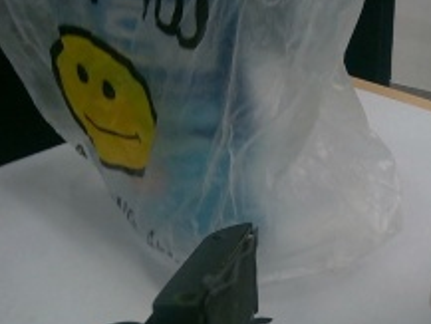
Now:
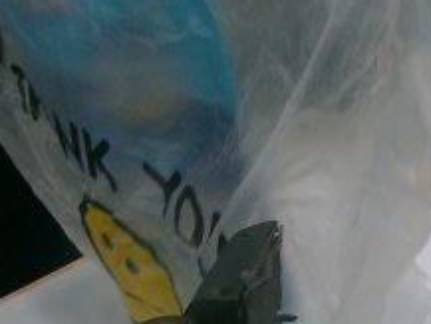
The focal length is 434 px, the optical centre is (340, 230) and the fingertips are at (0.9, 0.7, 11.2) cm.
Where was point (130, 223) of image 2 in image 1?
[109, 38]
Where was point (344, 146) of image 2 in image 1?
out of view
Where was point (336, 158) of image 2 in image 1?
out of view
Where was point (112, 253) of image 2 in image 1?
[86, 88]
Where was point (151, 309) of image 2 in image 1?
[125, 140]
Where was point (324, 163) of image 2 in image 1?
out of view
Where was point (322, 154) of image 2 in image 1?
out of view
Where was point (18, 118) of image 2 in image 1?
out of view
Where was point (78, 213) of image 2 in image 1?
[49, 60]
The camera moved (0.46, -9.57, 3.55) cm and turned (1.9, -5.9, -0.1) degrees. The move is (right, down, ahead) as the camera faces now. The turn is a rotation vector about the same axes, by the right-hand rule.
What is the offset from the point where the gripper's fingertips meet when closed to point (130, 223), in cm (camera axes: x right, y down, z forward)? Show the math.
Match in image 1: (109, 38)
Lens distortion: small
Without the rotation = (109, 38) rotated by (-1.9, 5.9, 0.1) degrees = (166, 63)
Shift in y = 63 - 223 = -160 px
Pixels from centre = 63 - 230 = -167 px
Depth = (focal length × move down - pixels from centre × move ahead) / shift = (434 × (-9.57) - (-167) × 3.55) / (-160) = (-4153.38 - (-592.85)) / (-160) = -3560.53 / (-160) = 22.3 cm
Right of the camera ≈ -10.9 cm
Down from the camera ≈ -0.3 cm
Offset = (right, down, depth) - fingertips = (-10.9, -0.3, 22.3) - (0.9, 0.7, 11.2) = (-11.8, -1.0, 11.1) cm
Between the fingers? no
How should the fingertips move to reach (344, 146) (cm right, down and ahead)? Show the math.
Match in image 1: out of view, so can't triangulate
Depth ≈ 12.1 cm
Right of the camera = (x - centre x) × depth / focal length = (344 - 340) × 12.1 / 434 = 0.1 cm
Down from the camera = (y - centre y) × depth / focal length = (146 - 230) × 12.1 / 434 = -2.3 cm
Offset = (right, down, depth) - fingertips = (0.1, -2.3, 12.1) - (0.9, 0.7, 11.2) = (-0.8, -3.0, 0.9) cm
Between the fingers? no
